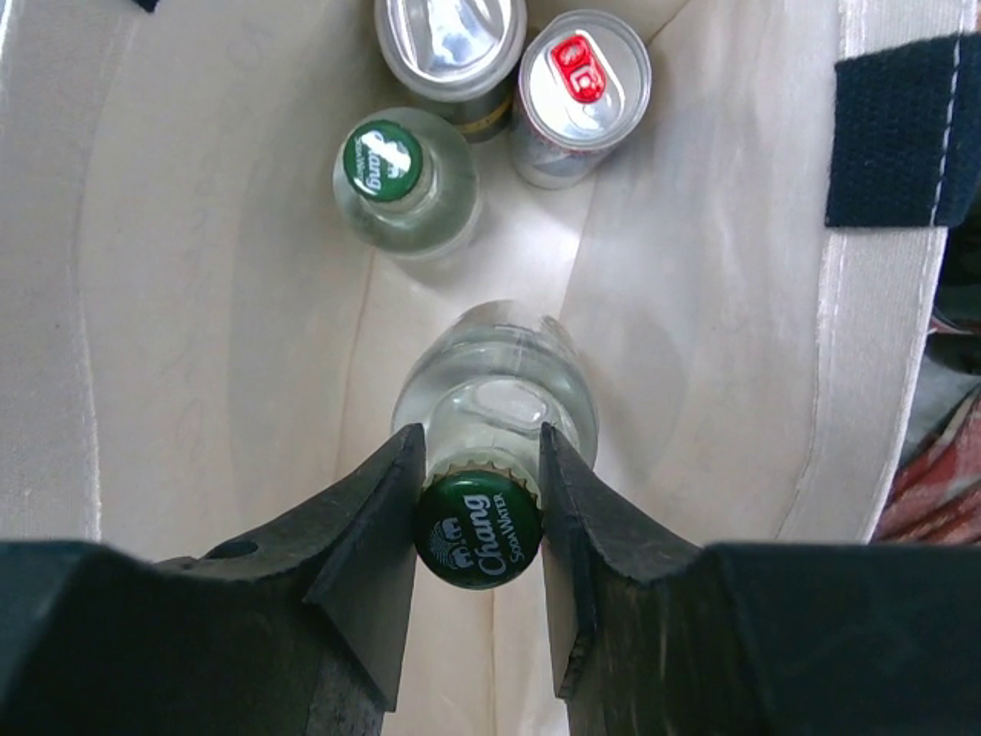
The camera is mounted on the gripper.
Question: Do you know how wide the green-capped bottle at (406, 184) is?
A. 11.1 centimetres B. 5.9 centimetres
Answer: B

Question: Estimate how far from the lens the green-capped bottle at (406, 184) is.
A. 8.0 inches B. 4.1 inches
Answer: A

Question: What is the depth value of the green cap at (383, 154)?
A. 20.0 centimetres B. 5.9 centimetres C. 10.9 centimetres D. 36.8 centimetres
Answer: A

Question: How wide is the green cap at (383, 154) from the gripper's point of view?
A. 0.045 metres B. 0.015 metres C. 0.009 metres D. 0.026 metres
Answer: D

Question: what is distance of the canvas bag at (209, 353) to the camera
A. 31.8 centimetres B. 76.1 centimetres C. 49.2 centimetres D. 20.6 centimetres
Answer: D

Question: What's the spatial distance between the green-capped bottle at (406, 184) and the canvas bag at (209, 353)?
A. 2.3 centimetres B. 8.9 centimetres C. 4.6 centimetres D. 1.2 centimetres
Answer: B

